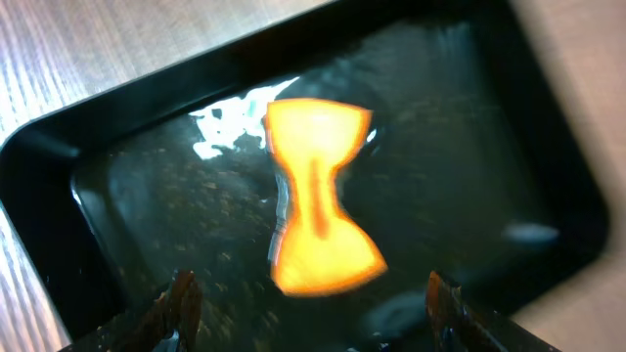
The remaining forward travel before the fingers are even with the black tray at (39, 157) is 7 centimetres.
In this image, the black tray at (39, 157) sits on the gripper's left.
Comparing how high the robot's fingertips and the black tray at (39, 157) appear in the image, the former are lower.
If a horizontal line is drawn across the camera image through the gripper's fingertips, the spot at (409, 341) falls below it.
